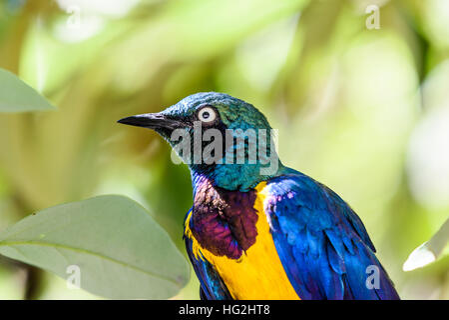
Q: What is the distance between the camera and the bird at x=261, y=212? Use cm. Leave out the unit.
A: 24.4
